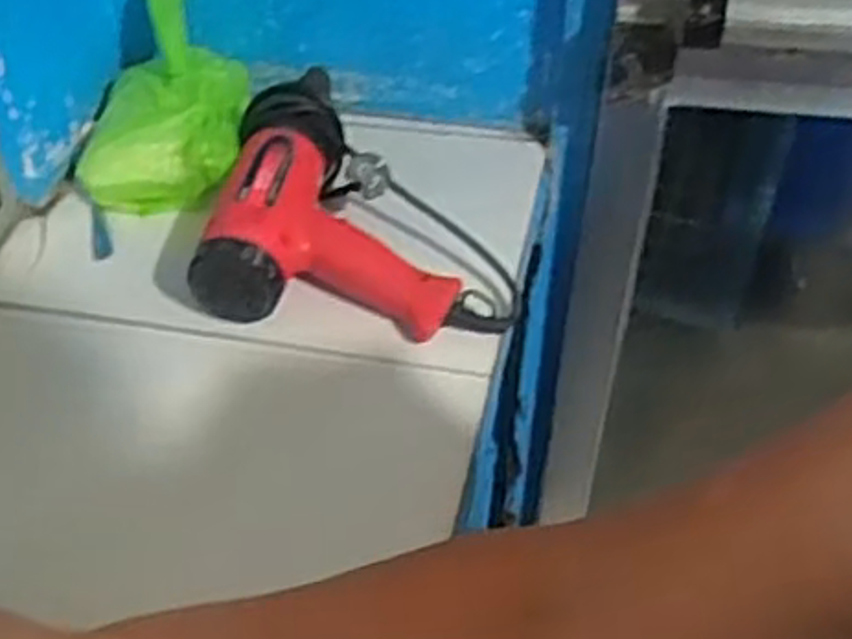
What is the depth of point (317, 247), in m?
0.79
